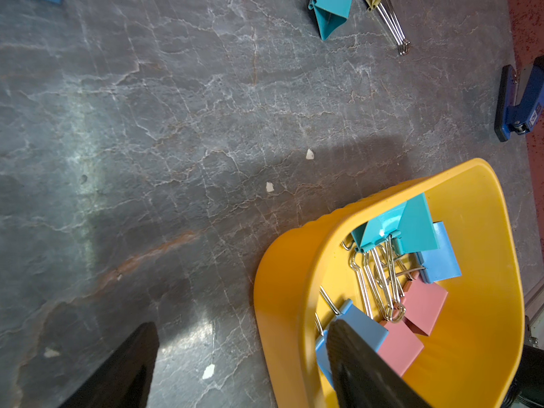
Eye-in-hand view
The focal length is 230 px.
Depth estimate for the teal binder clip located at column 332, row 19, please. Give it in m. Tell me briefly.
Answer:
Somewhere near 0.192m.
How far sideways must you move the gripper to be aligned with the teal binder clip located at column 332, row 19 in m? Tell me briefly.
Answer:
Maybe 0.075m to the right.
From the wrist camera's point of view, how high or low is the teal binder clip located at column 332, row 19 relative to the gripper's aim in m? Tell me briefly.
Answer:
A correction of 0.130m up.
